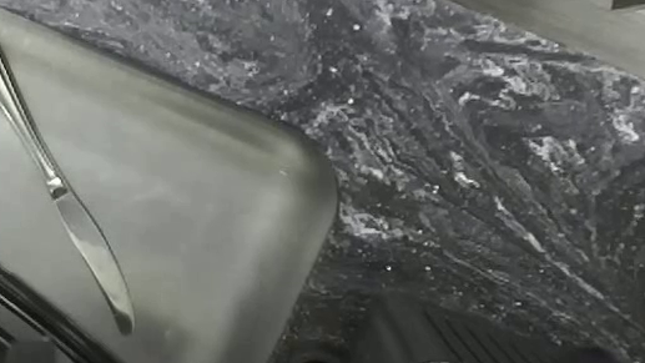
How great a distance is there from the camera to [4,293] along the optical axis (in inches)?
23.97

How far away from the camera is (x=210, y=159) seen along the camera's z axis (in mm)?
626

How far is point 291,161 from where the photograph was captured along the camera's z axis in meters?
0.61

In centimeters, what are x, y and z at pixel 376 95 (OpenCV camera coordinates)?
(2.6, -4.4, 49.2)

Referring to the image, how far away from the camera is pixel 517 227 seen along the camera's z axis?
19.78 inches

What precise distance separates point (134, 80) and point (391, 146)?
8.10 inches

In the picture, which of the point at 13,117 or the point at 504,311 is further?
the point at 13,117

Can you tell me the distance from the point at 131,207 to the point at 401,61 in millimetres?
231

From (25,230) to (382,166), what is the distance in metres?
0.27

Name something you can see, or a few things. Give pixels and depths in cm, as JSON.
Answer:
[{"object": "knife", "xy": [54, 181], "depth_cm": 62.0}]

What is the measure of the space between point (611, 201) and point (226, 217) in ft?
0.81

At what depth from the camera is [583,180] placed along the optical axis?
502mm

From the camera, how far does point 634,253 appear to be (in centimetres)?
50.8

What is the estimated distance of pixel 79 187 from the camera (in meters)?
0.62

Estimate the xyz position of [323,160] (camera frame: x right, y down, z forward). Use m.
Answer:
(0.000, -0.011, 0.501)

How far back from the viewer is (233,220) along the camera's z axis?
633 millimetres

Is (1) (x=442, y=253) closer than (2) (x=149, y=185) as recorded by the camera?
Yes
